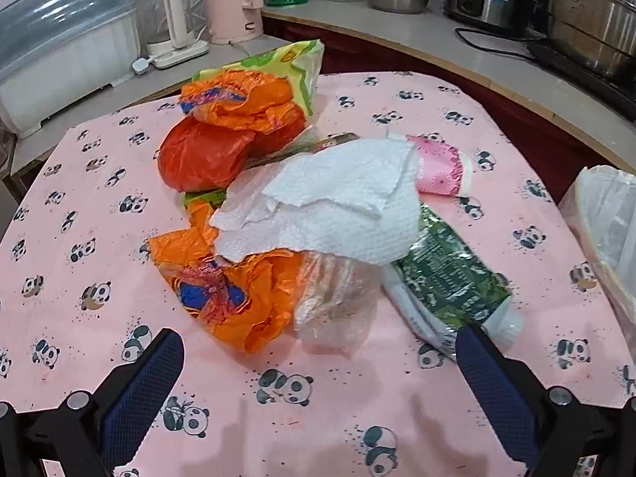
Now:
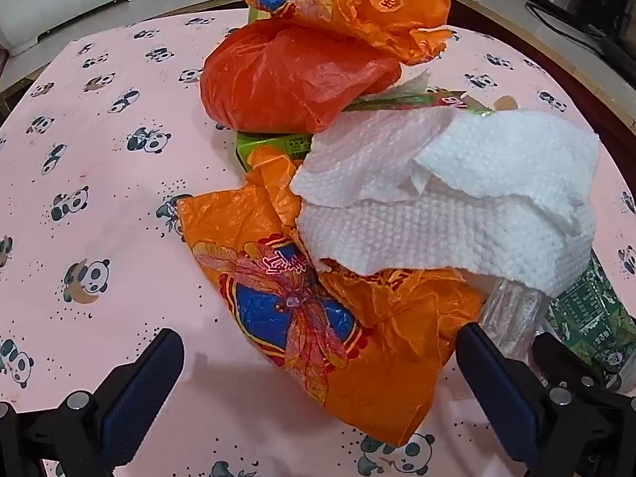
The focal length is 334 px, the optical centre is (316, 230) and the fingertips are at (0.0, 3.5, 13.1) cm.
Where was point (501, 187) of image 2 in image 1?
[314, 197]
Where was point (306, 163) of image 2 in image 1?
[222, 206]
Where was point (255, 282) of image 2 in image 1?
[192, 281]
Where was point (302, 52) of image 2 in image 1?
[202, 140]
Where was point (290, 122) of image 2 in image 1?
[203, 183]
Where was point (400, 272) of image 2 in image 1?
[253, 256]
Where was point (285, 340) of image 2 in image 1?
[202, 307]
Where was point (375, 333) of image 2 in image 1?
[249, 296]
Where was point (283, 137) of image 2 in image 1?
[210, 192]
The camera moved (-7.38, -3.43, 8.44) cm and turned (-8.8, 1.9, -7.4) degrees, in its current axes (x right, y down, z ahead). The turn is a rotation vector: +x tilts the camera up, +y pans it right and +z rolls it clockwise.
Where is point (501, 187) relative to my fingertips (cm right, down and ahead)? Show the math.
In image 1: (314, 197)
Lens distortion: too large to triangulate
Depth ≈ 11.3 cm
Right of the camera ≈ 7.1 cm
Down from the camera ≈ -1.6 cm
Offset = (right, down, depth) - fingertips = (7.1, -1.6, 11.3) - (0.0, 3.5, 13.1) = (7.1, -5.1, -1.8) cm
Between the fingers? no
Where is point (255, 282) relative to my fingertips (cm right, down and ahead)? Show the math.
In image 1: (192, 281)
Lens distortion: too large to triangulate
Depth ≈ 14.7 cm
Right of the camera ≈ -2.8 cm
Down from the camera ≈ 2.4 cm
Offset = (right, down, depth) - fingertips = (-2.8, 2.4, 14.7) - (0.0, 3.5, 13.1) = (-2.8, -1.1, 1.6) cm
Between the fingers? no
